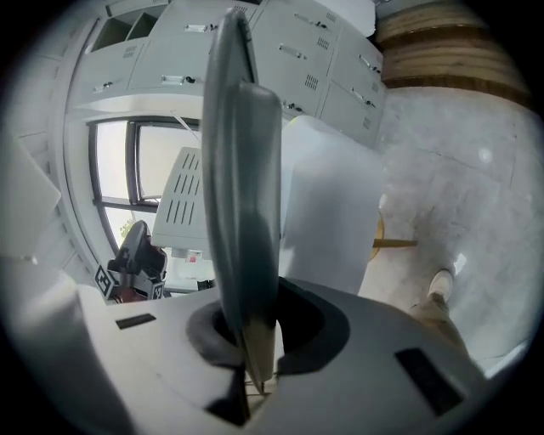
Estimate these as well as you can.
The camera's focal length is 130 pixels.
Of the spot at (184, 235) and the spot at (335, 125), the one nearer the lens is the spot at (184, 235).
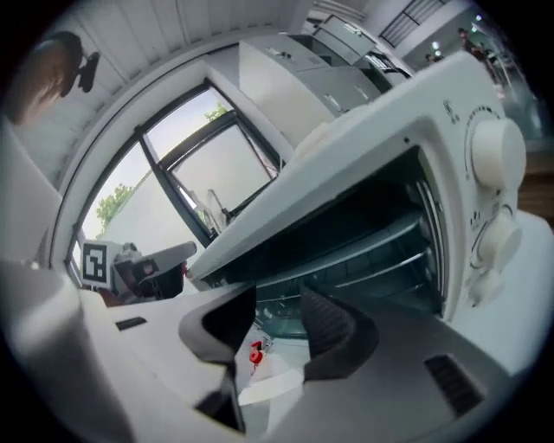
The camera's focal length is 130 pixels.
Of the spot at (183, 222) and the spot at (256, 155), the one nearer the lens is the spot at (183, 222).
